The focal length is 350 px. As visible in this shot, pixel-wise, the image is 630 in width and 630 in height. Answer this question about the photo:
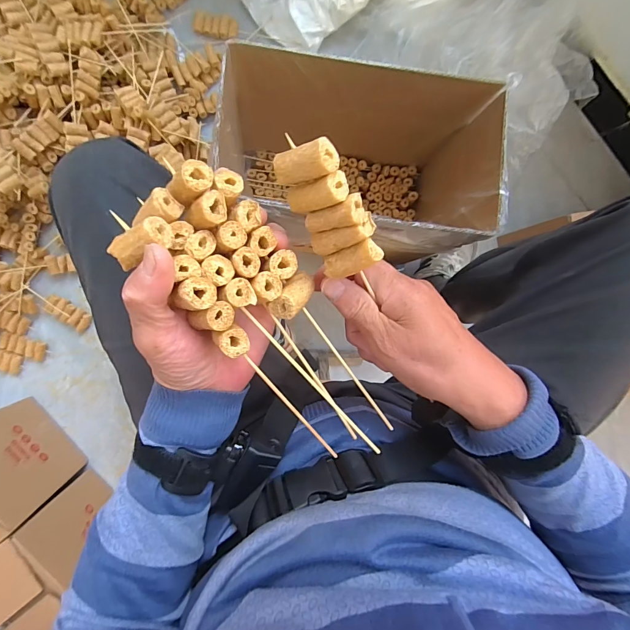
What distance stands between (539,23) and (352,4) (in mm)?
335

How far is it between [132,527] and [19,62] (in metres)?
0.801

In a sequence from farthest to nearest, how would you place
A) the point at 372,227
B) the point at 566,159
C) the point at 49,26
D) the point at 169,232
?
the point at 566,159 > the point at 49,26 > the point at 372,227 > the point at 169,232

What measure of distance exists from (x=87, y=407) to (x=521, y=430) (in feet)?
2.811

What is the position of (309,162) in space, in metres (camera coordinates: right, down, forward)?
(-0.004, -0.083, 0.193)

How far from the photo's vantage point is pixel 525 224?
75.4cm

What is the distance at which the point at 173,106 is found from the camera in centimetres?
70.1

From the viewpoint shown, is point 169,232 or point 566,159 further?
point 566,159

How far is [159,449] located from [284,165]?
21.1 cm

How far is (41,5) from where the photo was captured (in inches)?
25.06

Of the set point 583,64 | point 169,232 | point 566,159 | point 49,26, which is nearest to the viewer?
point 169,232

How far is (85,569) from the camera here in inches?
9.88

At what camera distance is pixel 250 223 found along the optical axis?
0.226 meters

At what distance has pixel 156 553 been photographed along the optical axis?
253 mm

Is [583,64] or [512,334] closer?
[512,334]

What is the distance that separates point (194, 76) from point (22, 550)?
0.898m

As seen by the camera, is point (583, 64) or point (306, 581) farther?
point (583, 64)

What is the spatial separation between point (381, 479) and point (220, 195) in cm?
24.3

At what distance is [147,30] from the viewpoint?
27.24 inches

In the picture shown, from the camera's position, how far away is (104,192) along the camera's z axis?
0.324m

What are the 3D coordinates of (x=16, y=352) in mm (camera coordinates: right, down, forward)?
(-631, 79, 710)

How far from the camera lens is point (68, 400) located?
75.1cm

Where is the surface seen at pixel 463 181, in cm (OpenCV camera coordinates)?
(22.6, -20.5, 56.2)
